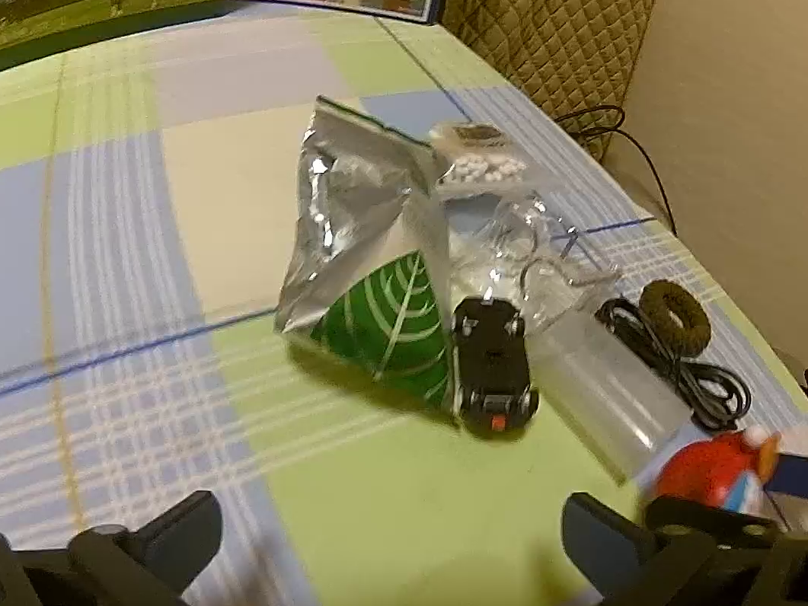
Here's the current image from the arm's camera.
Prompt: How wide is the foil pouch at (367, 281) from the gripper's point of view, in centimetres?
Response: Probably around 7.7 cm.

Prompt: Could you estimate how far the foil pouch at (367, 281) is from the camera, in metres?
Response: The depth is 0.231 m.

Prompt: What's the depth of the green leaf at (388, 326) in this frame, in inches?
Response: Depth: 9.1 in.

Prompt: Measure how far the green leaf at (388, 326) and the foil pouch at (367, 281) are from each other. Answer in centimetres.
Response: It comes to 2.0 cm.

